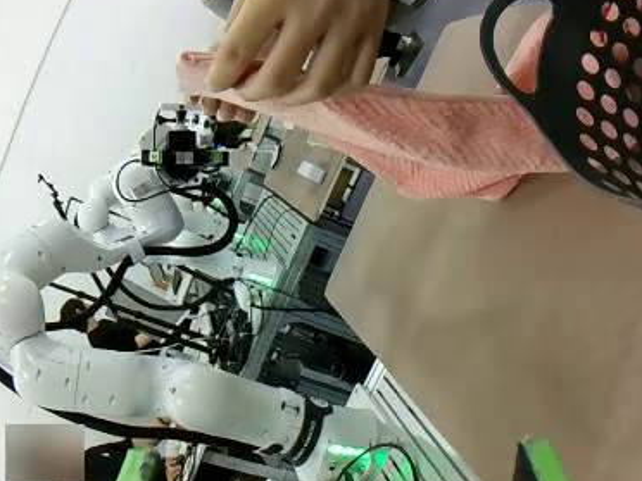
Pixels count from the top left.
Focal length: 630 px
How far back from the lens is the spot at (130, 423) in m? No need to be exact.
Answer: 0.94
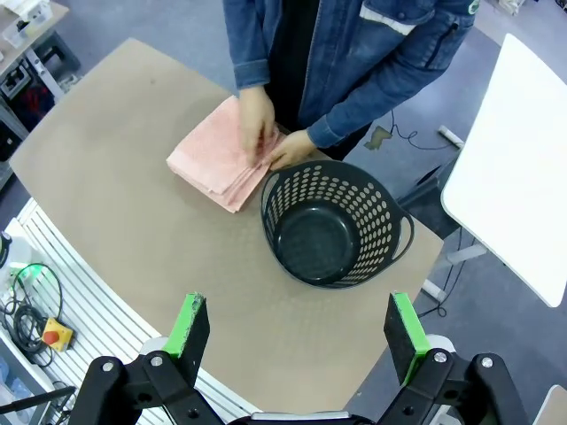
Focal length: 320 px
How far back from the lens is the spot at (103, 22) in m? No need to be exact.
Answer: 2.07
